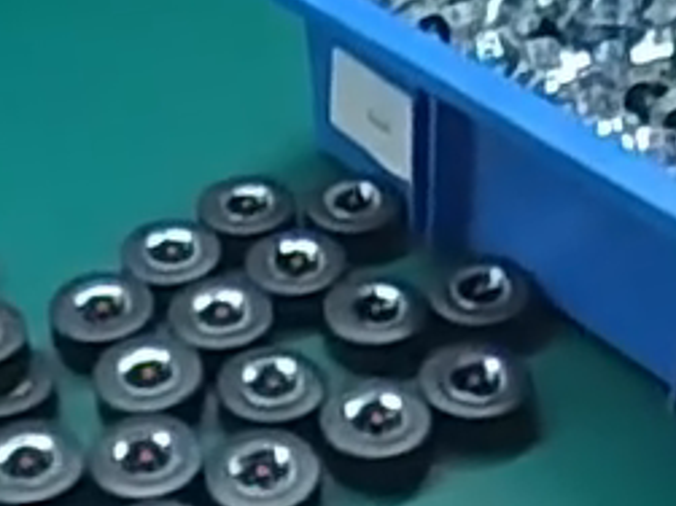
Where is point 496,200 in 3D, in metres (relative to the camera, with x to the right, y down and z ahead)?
(0.057, -0.019, 0.580)

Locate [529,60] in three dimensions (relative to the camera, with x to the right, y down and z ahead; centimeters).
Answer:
(6.9, -7.0, 59.1)

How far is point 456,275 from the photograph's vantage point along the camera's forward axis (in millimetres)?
585

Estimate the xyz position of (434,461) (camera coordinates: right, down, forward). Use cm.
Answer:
(3.2, 7.0, 53.8)

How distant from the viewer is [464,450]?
1.775 ft

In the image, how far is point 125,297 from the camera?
0.576 meters

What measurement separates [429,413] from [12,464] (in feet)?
0.458

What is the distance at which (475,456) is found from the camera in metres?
0.541

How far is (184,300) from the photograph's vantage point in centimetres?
57.5

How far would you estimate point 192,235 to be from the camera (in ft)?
1.968

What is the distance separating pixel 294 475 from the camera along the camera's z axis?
521 mm

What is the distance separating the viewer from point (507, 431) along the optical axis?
54.6 cm

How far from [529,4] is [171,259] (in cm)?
16.1

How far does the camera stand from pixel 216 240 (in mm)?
601
